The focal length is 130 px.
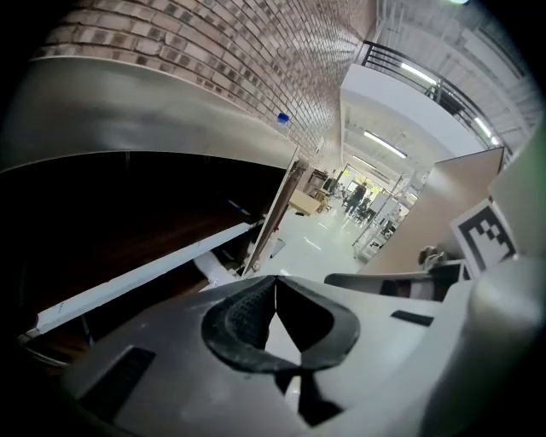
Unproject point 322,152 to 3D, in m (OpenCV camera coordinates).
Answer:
(1.107, -1.448, 2.655)

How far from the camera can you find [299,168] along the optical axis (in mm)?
524

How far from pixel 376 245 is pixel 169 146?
9.807 feet

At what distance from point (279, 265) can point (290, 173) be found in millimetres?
1171

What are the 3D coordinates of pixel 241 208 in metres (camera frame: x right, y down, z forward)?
(-0.144, -0.031, 0.546)

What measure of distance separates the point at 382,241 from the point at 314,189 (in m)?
2.066

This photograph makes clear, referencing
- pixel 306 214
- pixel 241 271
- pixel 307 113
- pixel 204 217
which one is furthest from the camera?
pixel 307 113

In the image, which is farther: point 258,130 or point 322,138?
point 322,138

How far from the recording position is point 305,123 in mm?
1345

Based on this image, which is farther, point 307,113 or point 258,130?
point 307,113

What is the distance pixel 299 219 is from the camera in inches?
105.80

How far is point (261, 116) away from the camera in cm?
78.8

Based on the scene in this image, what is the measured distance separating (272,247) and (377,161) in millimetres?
5708

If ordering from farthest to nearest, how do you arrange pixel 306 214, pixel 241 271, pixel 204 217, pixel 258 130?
pixel 306 214
pixel 241 271
pixel 204 217
pixel 258 130

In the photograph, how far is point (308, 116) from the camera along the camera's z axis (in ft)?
4.216

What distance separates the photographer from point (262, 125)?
0.203 m

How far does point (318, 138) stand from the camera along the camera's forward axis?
1978 millimetres

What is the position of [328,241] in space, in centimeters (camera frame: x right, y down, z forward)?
(105.1, 51.3, 238.0)

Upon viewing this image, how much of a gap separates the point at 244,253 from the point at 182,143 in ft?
1.883

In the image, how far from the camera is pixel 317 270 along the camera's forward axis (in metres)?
1.599

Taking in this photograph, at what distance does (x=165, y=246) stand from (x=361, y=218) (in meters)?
4.944

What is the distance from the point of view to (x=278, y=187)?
1.458ft

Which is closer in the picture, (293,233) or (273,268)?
(273,268)
